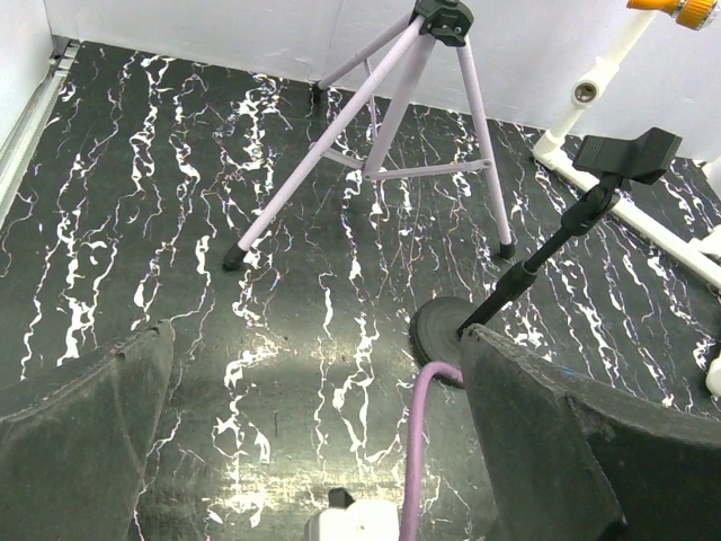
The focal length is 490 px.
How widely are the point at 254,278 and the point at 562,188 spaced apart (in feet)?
1.769

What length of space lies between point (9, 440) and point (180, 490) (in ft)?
1.225

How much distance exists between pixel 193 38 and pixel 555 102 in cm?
60.1

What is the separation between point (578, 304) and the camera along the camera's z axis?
664 mm

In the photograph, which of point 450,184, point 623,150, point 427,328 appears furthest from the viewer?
point 450,184

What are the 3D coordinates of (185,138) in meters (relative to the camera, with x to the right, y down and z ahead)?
(-0.230, -0.174, 0.622)

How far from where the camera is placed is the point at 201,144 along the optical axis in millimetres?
624

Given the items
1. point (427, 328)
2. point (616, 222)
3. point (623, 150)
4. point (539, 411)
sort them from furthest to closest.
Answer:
1. point (616, 222)
2. point (427, 328)
3. point (623, 150)
4. point (539, 411)

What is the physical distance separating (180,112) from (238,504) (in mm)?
503

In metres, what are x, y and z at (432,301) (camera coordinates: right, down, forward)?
(0.082, 0.036, 0.573)

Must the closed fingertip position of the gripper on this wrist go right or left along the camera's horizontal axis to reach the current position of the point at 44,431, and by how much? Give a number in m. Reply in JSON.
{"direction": "left", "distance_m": 0.039}

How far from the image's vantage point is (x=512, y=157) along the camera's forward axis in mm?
818

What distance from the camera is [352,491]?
435 millimetres

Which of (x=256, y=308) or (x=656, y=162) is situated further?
(x=256, y=308)

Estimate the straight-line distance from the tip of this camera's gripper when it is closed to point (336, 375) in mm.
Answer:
358

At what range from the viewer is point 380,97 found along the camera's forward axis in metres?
0.806

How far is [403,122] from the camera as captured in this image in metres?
0.786

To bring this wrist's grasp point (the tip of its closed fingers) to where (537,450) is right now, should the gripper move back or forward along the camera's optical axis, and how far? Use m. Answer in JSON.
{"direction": "back", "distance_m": 0.049}

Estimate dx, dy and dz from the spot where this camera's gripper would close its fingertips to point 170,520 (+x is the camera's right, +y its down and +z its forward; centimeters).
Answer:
(-13.9, 18.2, 22.9)

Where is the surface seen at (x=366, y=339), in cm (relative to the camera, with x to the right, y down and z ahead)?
(0.6, 7.5, 53.2)

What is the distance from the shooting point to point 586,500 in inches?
3.23

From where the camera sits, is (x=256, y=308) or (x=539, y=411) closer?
(x=539, y=411)

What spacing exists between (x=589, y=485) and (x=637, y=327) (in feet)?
2.227

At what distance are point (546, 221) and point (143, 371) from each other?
2.341 feet

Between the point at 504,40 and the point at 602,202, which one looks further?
the point at 504,40

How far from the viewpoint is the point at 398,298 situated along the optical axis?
0.579 metres

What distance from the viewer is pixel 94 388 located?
0.309 ft
